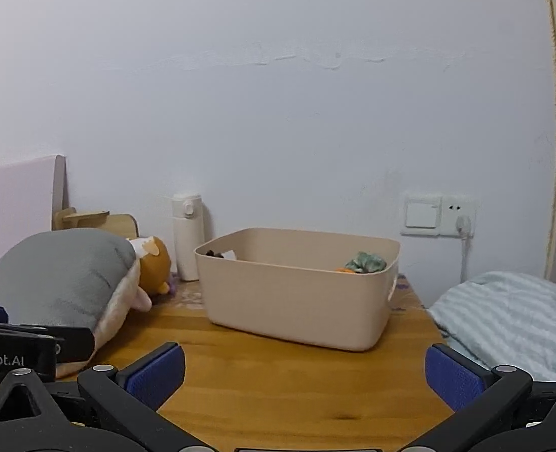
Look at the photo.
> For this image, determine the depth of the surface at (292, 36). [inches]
28.8 inches from the camera.
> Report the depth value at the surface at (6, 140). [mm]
The surface at (6, 140) sits about 846 millimetres away.
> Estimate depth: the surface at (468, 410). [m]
Roughly 0.064 metres from the viewpoint.
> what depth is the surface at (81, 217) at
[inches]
Approximately 31.7 inches.
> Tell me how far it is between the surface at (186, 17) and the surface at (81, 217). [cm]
Best guess: 51.3 centimetres.
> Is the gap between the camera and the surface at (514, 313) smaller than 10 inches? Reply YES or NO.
NO
